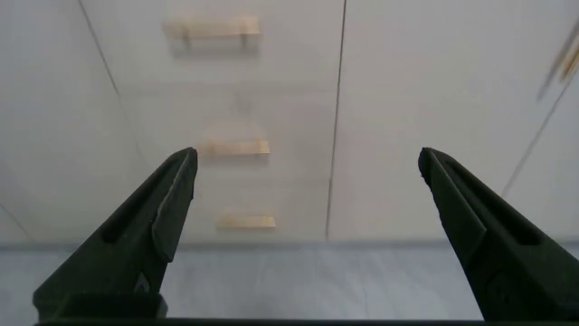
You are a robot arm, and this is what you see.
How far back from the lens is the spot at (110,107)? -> Estimated at 551 millimetres.
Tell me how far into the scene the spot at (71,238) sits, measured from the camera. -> Around 840 millimetres.
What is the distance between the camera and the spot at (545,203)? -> That's 728 millimetres.
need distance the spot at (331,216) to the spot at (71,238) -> Around 733 millimetres, point to point.
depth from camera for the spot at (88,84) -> 521 millimetres from the camera.
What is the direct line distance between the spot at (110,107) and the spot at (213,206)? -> I get 316 millimetres.
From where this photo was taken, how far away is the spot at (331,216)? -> 755 millimetres.
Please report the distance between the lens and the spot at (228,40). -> It's 468 millimetres away.
